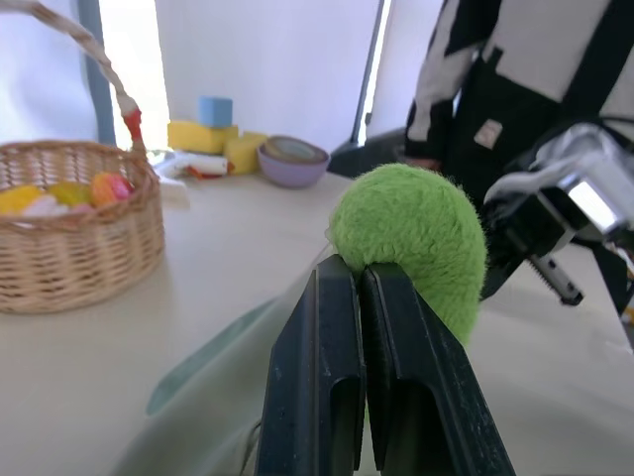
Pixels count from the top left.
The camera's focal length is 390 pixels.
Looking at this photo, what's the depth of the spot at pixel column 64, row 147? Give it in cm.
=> Looks like 45.7 centimetres.
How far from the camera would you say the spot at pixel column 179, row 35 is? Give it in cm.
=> The spot at pixel column 179, row 35 sits about 78.4 centimetres away.
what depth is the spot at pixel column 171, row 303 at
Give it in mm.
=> That's 383 millimetres.
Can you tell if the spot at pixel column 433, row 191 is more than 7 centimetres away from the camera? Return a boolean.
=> true
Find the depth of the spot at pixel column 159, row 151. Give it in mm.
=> About 667 millimetres.
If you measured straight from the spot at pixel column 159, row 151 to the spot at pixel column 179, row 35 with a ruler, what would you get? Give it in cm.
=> Estimated: 28.9 centimetres.
